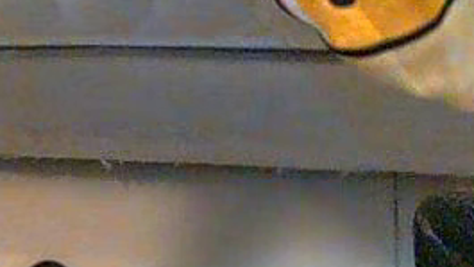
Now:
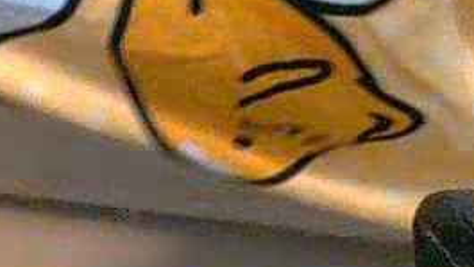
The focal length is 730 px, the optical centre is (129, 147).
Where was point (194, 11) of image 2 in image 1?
moved
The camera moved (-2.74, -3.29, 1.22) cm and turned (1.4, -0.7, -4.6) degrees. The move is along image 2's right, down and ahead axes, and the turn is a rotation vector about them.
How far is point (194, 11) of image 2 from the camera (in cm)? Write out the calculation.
Match in image 1: it moved, so can't triangulate
Depth by eye ≈ 28.2 cm
